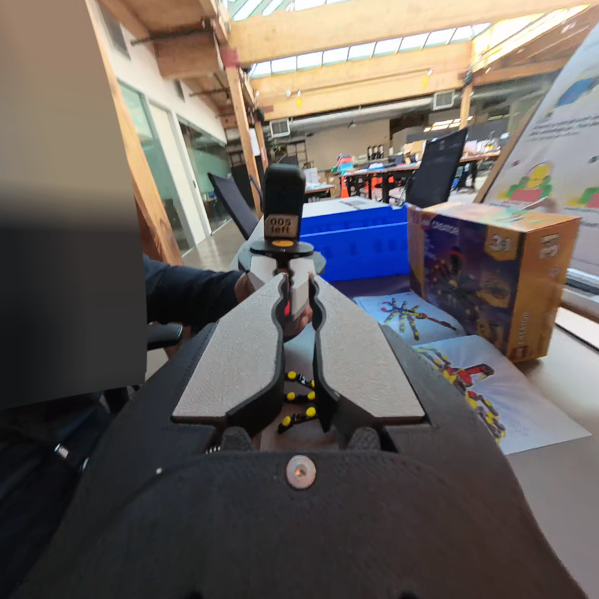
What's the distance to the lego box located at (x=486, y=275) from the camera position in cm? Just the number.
24.9
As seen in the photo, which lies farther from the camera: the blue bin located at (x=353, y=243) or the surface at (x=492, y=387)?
blue bin located at (x=353, y=243)
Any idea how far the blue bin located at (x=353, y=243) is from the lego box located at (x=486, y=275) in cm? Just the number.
24.0
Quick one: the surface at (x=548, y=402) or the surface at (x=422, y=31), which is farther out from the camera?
surface at (x=422, y=31)
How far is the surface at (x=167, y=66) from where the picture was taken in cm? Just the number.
438.9
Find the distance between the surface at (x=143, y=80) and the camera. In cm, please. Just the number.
381.8
